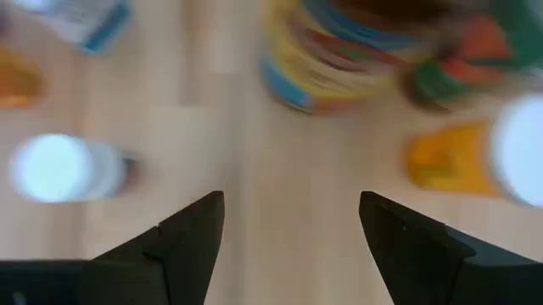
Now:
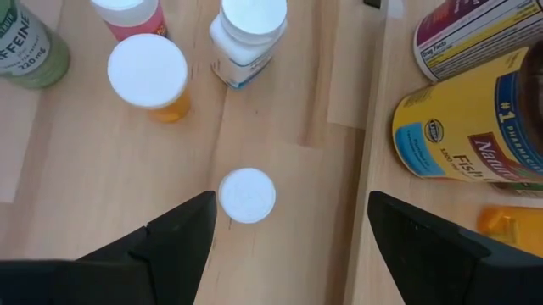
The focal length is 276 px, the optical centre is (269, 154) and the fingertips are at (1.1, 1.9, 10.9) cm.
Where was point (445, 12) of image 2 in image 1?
out of view
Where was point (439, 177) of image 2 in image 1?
[317, 103]
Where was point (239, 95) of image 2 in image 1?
[102, 59]
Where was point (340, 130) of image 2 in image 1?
[231, 80]
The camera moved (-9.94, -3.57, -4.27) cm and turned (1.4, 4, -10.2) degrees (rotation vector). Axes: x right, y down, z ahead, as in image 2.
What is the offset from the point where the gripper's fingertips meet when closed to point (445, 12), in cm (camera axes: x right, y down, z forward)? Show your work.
Same point in image 1: out of view, so can't triangulate
Depth ≈ 18.9 cm
Right of the camera ≈ 12.2 cm
Down from the camera ≈ -9.9 cm
Offset = (right, down, depth) - fingertips = (12.2, -9.9, 18.9) - (1.1, 1.9, 10.9) = (11.1, -11.8, 8.0) cm
Between the fingers? no
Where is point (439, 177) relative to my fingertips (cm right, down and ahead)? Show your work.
Same point in image 1: (317, 103)
Lens distortion: small
Corrected for the turn = (317, 103) rotated by (-1.4, -4, 10.2) degrees = (305, 118)
Disparity in x = 305 - 439 = -134 px
Pixels from centre = 305 - 269 = 36 px
Depth = (focal length · move right - pixels from centre · move ahead) / disparity = (276 · (-9.94) - 36 · (-4.27)) / (-134) = (-2743.44 - (-153.72)) / (-134) = -2589.72 / (-134) = 19.3 cm
Right of the camera = (x - centre x) · depth / focal length = (439 - 269) · 19.3 / 276 = 11.9 cm
Down from the camera = (y - centre y) · depth / focal length = (177 - 154) · 19.3 / 276 = 1.6 cm
Offset = (right, down, depth) - fingertips = (11.9, 1.6, 19.3) - (1.1, 1.9, 10.9) = (10.8, -0.3, 8.4) cm
Between the fingers? no
